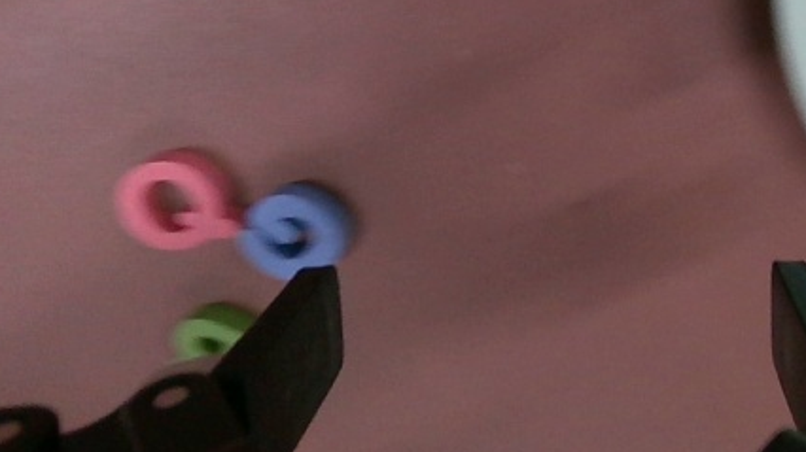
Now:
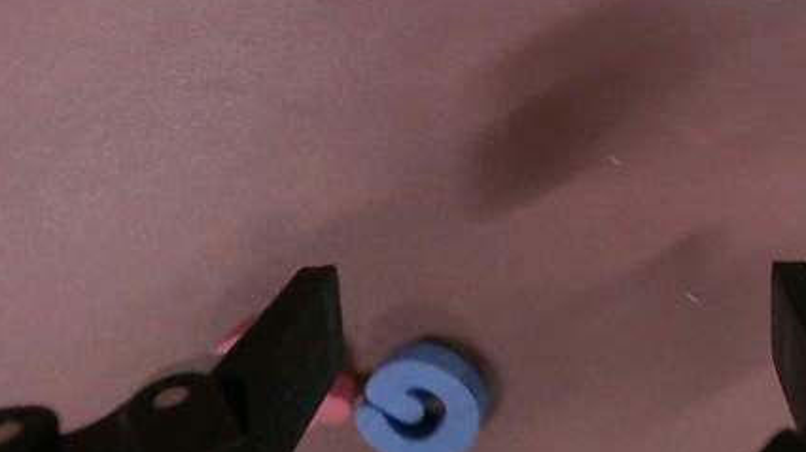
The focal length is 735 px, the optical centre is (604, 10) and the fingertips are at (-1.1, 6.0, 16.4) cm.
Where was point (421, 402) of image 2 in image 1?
[295, 229]
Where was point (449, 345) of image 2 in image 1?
[323, 187]
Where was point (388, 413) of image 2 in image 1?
[266, 235]
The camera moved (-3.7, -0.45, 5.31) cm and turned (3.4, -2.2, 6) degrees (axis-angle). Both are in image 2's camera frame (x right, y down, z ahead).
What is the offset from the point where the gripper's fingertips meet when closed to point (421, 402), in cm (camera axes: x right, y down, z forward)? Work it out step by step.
Same point in image 1: (295, 229)
Lens distortion: small
Corrected for the turn = (295, 229) rotated by (-3.4, 2.2, -6) degrees = (348, 304)
Parallax in y = 304 - 402 = -98 px
Pixels from centre = 304 - 10 = 294 px
Depth = (focal length * move down - pixels from centre * move ahead) / parallax = (735 * (-0.45) - 294 * 5.31) / (-98) = (-330.75 - 1561.14) / (-98) = -1891.89 / (-98) = 19.3 cm
Right of the camera = (x - centre x) * depth / focal length = (421 - 604) * 19.3 / 735 = -4.8 cm
Down from the camera = (y - centre y) * depth / focal length = (402 - 10) * 19.3 / 735 = 10.3 cm
From the fingertips = (right, down, depth) - fingertips = (-4.8, 10.3, 19.3) - (-1.1, 6.0, 16.4) = (-3.7, 4.3, 2.9) cm
Would the fingertips close on that exact spot? no
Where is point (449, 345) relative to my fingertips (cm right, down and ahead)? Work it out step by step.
Same point in image 1: (323, 187)
Lens distortion: small
Corrected for the turn = (323, 187) rotated by (-3.4, 2.2, -6) degrees = (373, 258)
Parallax in y = 258 - 345 = -87 px
Pixels from centre = 258 - 10 = 248 px
Depth = (focal length * move down - pixels from centre * move ahead) / parallax = (735 * (-0.45) - 248 * 5.31) / (-87) = (-330.75 - 1316.88) / (-87) = -1647.63 / (-87) = 18.9 cm
Right of the camera = (x - centre x) * depth / focal length = (449 - 604) * 18.9 / 735 = -4.0 cm
Down from the camera = (y - centre y) * depth / focal length = (345 - 10) * 18.9 / 735 = 8.6 cm
From the fingertips = (right, down, depth) - fingertips = (-4.0, 8.6, 18.9) - (-1.1, 6.0, 16.4) = (-2.9, 2.6, 2.5) cm
Would the fingertips close on that exact spot? no
